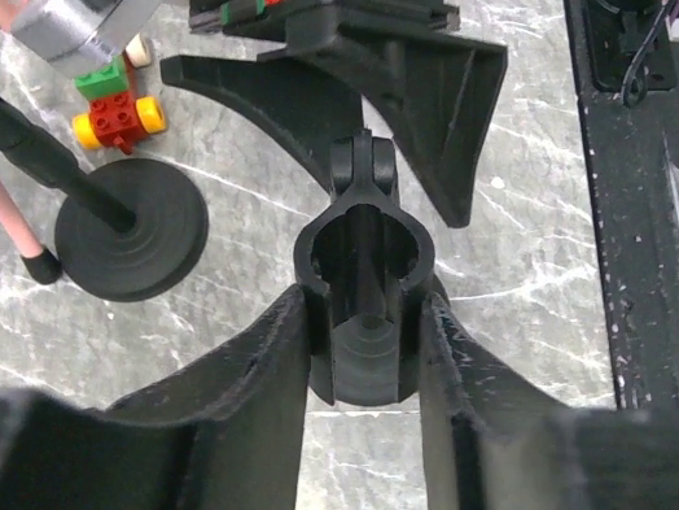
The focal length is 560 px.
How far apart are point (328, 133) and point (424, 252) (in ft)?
0.550

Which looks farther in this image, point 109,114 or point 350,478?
point 109,114

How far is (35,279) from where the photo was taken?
1.379 feet

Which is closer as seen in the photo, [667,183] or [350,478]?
[350,478]

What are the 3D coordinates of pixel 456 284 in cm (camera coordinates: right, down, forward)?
(8.8, 2.2, 41.2)

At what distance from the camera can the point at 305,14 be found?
169 mm

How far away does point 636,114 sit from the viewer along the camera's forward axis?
0.439 meters

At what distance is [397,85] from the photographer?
191 millimetres

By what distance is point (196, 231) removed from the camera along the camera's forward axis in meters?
0.425

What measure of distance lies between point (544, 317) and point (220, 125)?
295 millimetres

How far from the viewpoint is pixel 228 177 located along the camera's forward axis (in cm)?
44.7

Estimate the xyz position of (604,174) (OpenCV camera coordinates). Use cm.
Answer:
(21.2, -6.4, 42.8)

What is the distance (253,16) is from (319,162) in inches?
4.29

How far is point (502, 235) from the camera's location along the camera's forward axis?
1.380 feet

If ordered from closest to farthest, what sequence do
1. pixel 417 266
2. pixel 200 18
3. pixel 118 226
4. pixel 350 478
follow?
pixel 417 266 → pixel 200 18 → pixel 350 478 → pixel 118 226

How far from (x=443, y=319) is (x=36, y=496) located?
9.1 centimetres

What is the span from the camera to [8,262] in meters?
0.438

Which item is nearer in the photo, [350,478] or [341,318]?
[341,318]

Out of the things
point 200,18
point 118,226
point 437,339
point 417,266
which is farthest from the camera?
point 118,226

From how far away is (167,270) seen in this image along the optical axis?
416 millimetres

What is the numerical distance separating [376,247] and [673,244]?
361mm

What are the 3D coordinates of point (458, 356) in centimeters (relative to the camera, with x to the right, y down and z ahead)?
(2.1, 1.8, 9.6)

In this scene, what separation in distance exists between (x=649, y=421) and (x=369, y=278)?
0.107 metres
